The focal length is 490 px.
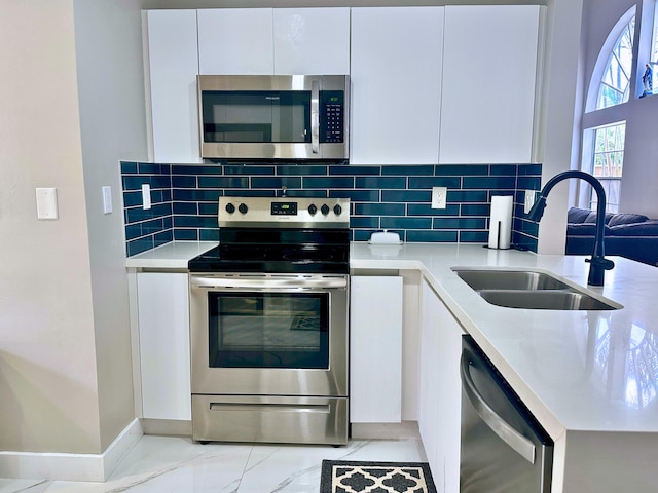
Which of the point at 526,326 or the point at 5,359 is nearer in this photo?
the point at 526,326

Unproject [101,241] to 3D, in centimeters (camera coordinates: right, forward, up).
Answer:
(-94, 203, 2)

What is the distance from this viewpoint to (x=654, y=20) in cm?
609

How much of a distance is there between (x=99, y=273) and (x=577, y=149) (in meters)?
7.87

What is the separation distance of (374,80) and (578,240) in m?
2.17

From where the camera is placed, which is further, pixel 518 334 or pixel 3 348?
pixel 3 348

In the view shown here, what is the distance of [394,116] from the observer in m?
2.35

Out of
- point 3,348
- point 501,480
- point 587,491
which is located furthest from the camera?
point 3,348

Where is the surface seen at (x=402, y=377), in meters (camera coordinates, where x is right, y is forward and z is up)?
(0.34, 2.30, -0.61)

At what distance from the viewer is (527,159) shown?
2338 millimetres

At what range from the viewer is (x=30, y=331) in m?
2.00

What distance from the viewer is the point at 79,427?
2043 millimetres

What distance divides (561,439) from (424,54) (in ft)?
6.41

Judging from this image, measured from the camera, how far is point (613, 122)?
6906mm

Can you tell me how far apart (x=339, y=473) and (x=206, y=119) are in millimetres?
1693

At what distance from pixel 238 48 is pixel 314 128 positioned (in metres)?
0.53

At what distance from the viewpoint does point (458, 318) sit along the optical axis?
1.49m

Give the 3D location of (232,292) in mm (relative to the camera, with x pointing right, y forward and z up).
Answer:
(-428, 2191, -204)

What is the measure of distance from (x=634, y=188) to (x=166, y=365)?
636 cm

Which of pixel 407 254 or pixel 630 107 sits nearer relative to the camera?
pixel 407 254

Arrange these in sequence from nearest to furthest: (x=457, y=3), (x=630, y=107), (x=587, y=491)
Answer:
1. (x=587, y=491)
2. (x=457, y=3)
3. (x=630, y=107)

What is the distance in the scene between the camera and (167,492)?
1.97 m

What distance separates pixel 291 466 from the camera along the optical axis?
2154 millimetres
